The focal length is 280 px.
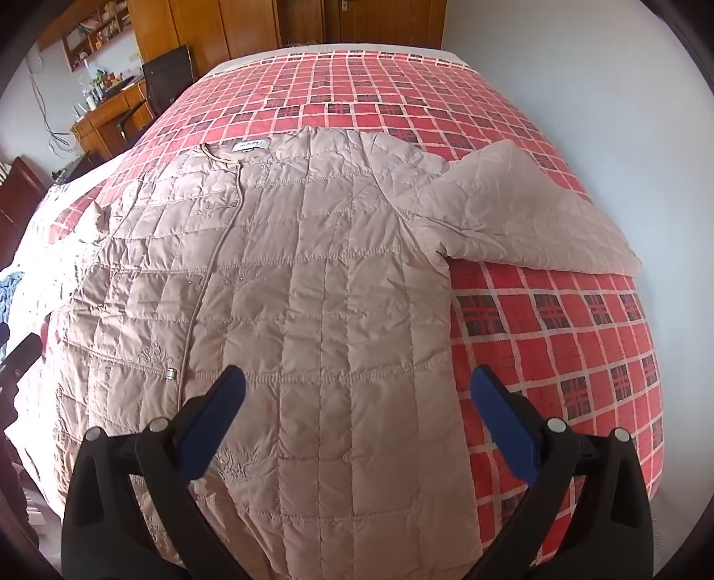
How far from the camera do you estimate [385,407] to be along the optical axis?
0.589ft

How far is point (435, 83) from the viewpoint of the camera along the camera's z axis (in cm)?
49.4

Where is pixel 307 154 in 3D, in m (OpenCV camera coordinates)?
(-0.058, -0.173, 0.317)

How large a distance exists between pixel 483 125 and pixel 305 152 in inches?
13.23

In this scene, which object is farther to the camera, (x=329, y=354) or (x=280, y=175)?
(x=280, y=175)

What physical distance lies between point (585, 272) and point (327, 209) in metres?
0.32

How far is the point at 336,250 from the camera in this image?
0.24 m

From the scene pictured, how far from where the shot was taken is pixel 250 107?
42.5 centimetres

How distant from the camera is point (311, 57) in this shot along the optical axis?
60.8cm

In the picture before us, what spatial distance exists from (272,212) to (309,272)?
0.291ft

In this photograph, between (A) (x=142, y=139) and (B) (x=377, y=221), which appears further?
(A) (x=142, y=139)

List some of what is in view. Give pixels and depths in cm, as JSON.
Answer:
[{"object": "coat", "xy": [312, 290], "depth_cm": 22.7}]

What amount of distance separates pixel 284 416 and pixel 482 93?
0.75m

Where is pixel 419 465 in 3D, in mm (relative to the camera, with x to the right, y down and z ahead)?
(47, 123, 160)

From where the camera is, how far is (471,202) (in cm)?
25.5

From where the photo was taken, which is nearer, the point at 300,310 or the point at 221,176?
the point at 300,310

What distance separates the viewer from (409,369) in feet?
0.63

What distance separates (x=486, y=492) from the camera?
15.2 cm
